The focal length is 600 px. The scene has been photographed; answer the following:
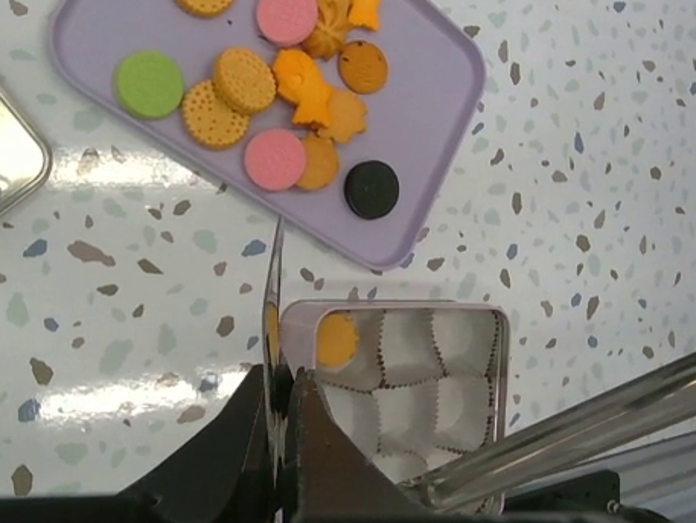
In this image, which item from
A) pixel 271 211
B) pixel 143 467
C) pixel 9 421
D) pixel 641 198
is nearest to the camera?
pixel 9 421

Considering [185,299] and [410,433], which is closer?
[185,299]

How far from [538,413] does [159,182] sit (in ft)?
1.374

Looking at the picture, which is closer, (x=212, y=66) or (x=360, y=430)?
(x=212, y=66)

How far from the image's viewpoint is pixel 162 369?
1.336ft

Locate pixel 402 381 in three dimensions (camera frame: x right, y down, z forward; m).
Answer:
(0.043, 0.095, 0.470)

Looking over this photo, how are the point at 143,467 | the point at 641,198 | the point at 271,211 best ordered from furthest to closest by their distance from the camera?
the point at 641,198 > the point at 271,211 > the point at 143,467

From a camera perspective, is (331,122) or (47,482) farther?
(331,122)

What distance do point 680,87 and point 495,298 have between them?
351 millimetres

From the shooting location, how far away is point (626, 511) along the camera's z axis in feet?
1.695

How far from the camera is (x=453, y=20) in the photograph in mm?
526

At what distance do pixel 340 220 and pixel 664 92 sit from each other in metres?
0.434

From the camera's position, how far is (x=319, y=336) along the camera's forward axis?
0.441 metres

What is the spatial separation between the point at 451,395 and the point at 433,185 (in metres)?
0.176

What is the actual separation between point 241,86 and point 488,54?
0.829ft

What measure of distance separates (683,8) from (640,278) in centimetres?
30.4

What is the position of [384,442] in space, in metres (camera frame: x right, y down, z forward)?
(0.028, 0.141, 0.459)

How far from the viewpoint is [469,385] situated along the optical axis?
1.647 ft

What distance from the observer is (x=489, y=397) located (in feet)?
1.665

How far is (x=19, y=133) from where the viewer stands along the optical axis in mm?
360

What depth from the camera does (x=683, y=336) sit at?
0.699 meters

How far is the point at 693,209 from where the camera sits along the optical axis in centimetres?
70.2

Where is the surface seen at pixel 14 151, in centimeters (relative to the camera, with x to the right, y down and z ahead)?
(-20.8, -6.8, 35.9)
